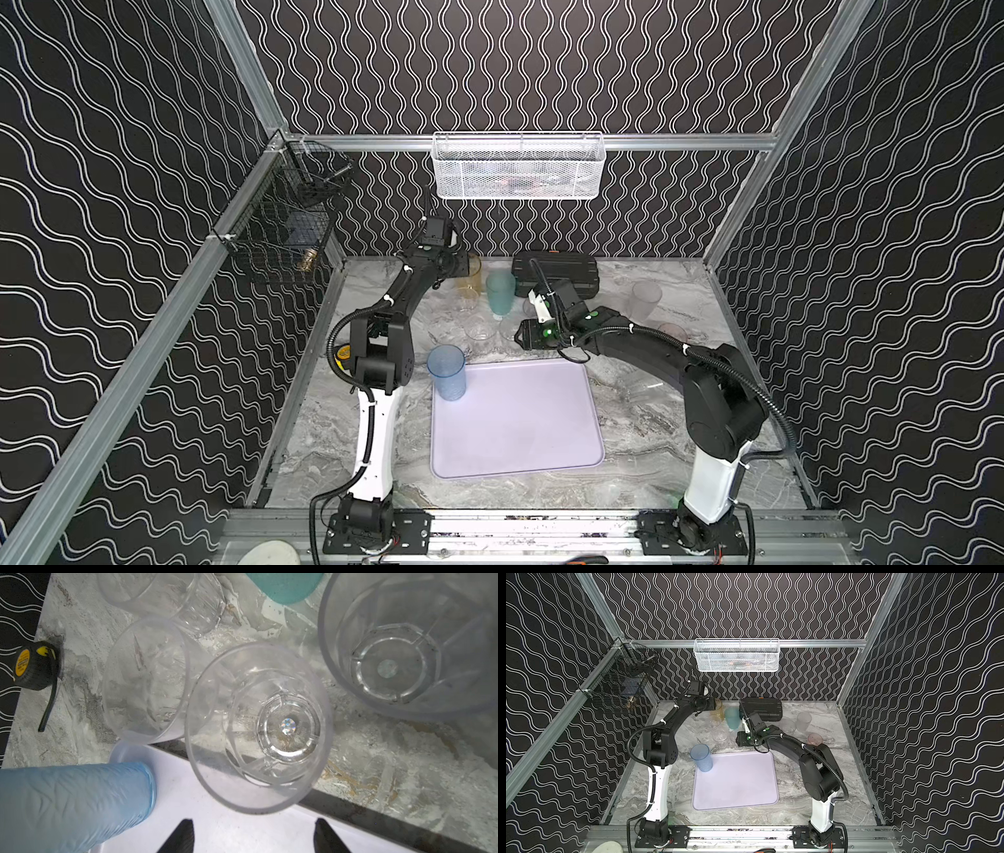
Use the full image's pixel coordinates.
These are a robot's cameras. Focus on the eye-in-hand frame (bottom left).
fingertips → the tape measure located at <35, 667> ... 42.4cm
